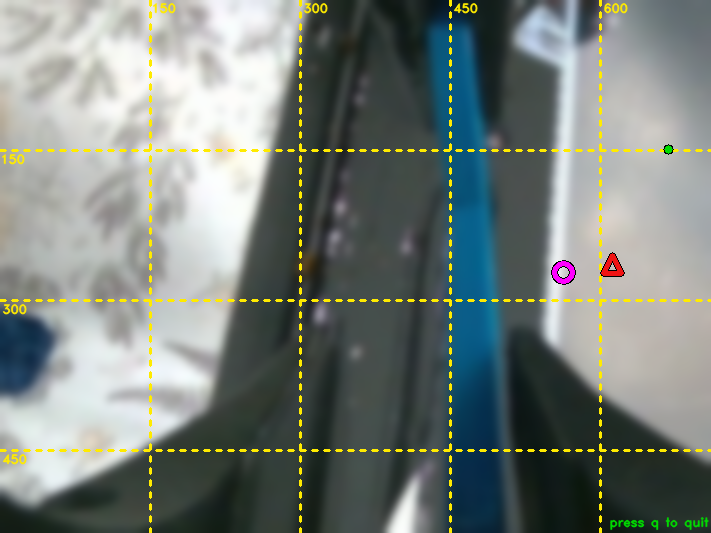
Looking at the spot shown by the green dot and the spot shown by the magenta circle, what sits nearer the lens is the spot shown by the magenta circle.
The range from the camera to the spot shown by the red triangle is 45.4 cm.
